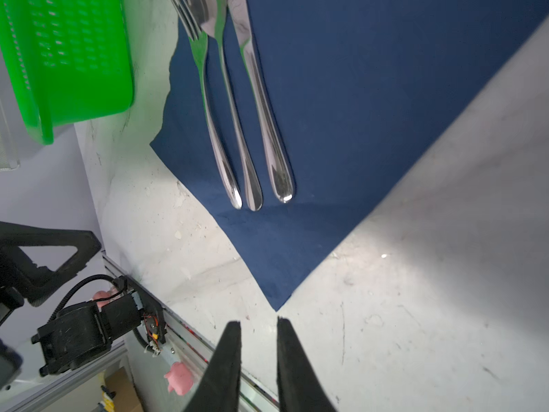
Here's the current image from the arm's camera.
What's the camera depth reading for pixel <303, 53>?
0.123 m
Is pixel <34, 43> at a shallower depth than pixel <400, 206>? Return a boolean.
false
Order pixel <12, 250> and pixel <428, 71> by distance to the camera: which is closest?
pixel <428, 71>
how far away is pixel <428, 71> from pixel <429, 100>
0.010 m
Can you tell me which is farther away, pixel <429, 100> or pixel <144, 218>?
pixel <144, 218>
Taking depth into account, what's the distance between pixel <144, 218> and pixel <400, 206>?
0.349 m
